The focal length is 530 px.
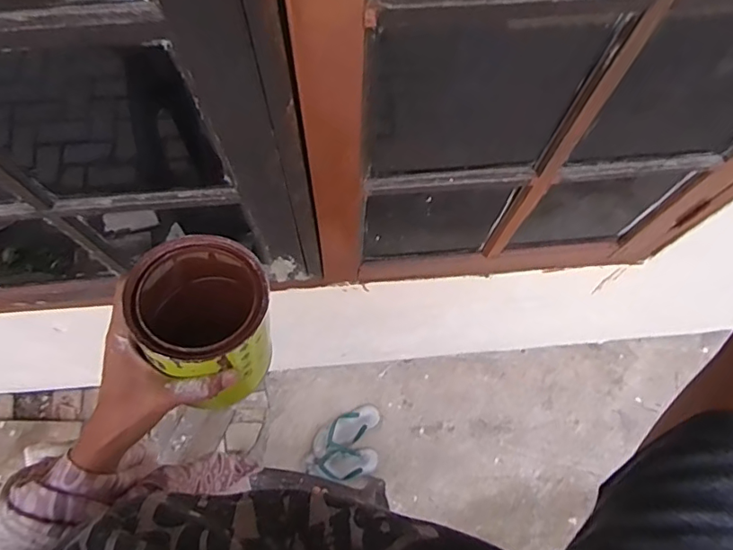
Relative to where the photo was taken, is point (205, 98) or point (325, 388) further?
point (325, 388)

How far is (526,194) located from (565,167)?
0.216 ft

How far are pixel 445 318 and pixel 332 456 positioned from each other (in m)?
0.68

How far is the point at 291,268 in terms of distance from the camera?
95.9 cm

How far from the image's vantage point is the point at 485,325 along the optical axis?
1.54m

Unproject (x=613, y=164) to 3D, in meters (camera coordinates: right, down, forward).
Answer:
(0.328, -0.147, 0.701)

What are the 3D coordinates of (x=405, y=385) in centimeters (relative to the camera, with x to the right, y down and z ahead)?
(13.9, 39.5, 188.3)

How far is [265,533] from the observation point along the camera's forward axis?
0.32 metres

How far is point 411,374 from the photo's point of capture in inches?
74.58

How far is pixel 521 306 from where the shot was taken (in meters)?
1.42

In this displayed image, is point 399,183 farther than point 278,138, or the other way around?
point 399,183

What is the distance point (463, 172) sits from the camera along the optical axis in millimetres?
688

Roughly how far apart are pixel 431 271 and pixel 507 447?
1.06m

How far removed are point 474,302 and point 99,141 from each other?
1.89 metres

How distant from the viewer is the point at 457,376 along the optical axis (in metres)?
1.92

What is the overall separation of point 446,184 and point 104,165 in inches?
76.53

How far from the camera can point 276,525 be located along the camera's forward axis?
33.1 centimetres

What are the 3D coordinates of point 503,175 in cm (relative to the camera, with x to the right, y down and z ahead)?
(17.9, -13.0, 69.0)

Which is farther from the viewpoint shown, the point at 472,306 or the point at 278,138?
the point at 472,306

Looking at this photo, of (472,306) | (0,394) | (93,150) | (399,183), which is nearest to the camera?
(399,183)

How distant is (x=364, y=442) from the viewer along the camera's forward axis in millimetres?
1811

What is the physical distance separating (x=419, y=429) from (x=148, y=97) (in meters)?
1.39

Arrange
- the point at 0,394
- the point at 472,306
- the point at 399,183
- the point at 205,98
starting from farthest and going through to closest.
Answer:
the point at 0,394 > the point at 472,306 > the point at 399,183 > the point at 205,98
